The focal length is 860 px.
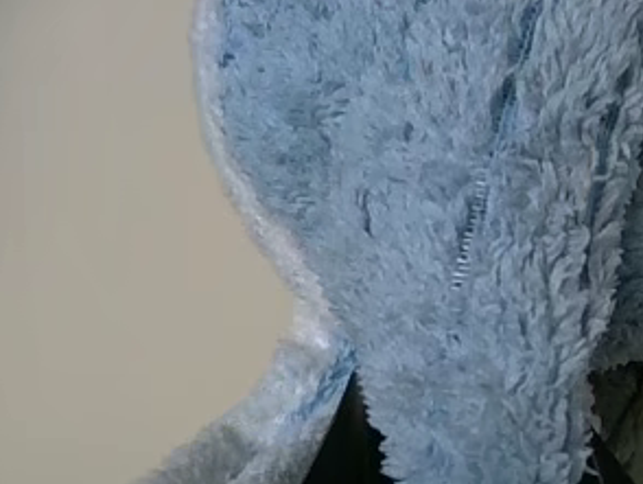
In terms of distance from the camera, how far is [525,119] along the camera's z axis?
10.9 cm

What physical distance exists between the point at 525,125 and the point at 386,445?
4.3cm

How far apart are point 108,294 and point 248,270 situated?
4.5 cm

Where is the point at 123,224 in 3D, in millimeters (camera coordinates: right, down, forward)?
(-57, -5, 260)

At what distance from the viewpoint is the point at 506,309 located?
99 mm

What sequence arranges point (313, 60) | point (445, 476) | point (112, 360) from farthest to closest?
1. point (112, 360)
2. point (313, 60)
3. point (445, 476)

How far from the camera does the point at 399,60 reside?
120 millimetres

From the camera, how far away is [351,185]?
117 millimetres

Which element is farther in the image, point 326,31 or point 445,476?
point 326,31

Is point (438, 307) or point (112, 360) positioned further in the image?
point (112, 360)

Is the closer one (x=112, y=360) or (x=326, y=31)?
(x=326, y=31)

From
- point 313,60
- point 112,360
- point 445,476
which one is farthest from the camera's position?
point 112,360

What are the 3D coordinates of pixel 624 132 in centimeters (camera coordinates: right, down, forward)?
(4.1, -1.5, 11.3)

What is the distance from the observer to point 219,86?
0.14m

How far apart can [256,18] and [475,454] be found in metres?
0.08

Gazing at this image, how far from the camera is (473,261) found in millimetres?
102

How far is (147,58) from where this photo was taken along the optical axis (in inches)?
10.65

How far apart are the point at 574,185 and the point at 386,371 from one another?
0.03 m

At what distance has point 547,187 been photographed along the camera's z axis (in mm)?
105

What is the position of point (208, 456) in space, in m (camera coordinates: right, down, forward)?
(-0.016, 0.030, 0.121)

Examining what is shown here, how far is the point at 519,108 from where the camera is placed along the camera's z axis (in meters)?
0.11
